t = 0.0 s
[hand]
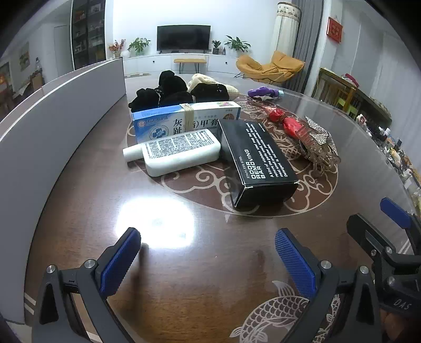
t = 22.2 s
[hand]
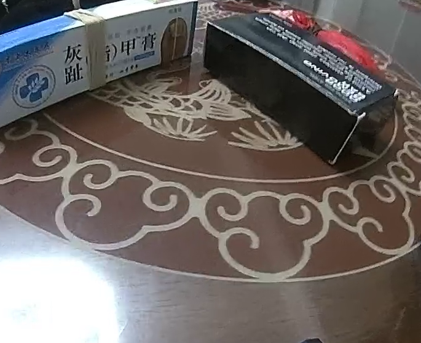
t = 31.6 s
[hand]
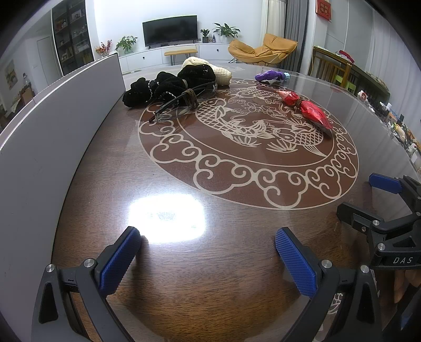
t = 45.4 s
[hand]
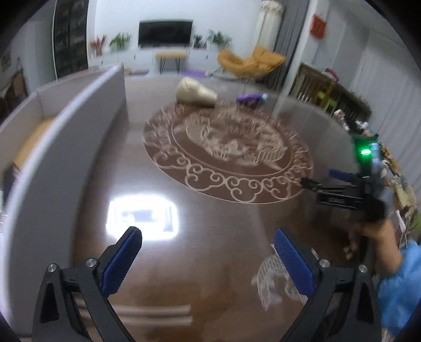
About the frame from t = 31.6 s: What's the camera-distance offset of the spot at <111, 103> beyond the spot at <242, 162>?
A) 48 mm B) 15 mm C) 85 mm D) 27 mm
C) 85 mm
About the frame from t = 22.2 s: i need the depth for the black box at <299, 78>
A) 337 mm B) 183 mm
B) 183 mm
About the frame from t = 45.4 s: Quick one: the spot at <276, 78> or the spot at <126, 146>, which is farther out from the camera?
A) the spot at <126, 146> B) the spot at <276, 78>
B) the spot at <276, 78>
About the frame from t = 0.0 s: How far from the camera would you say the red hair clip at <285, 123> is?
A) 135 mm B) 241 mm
B) 241 mm
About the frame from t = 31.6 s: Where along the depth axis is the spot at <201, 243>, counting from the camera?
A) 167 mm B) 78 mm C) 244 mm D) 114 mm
D) 114 mm
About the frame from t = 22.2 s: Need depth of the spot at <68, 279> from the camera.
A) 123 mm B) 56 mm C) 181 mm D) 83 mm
A) 123 mm
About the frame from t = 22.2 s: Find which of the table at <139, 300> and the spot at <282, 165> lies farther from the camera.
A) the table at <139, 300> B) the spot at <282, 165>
B) the spot at <282, 165>
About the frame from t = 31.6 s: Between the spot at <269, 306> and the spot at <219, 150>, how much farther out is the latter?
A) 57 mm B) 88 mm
B) 88 mm
